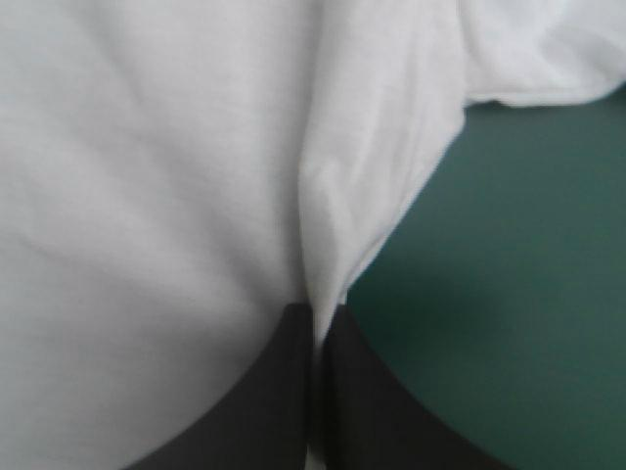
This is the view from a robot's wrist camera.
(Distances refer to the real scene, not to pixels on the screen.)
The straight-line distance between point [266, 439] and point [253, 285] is 6.3 centimeters.
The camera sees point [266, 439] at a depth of 6.6 centimeters.
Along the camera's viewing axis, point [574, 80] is 12.7 centimeters out.
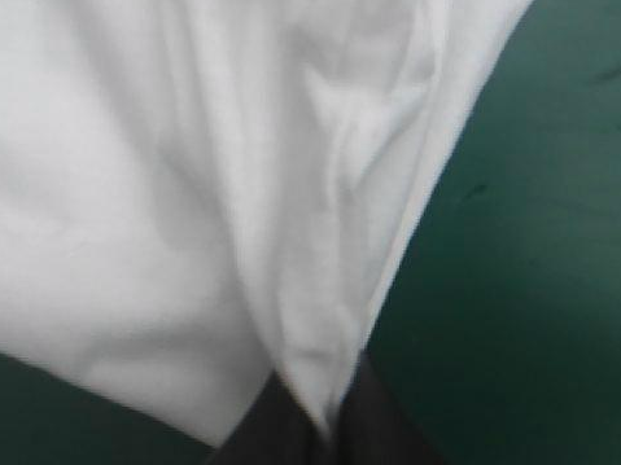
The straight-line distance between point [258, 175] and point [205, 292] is 2.5 centimeters.
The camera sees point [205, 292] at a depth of 12.6 centimeters.
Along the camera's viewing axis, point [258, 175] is 12.1 centimeters out.
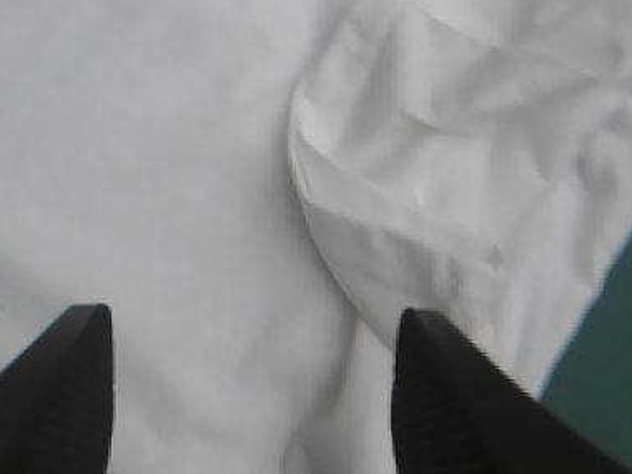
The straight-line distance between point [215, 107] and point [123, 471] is 14.5 centimeters.
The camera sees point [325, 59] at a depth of 33.6 centimeters.
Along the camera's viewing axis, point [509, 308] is 32.5 centimeters out.
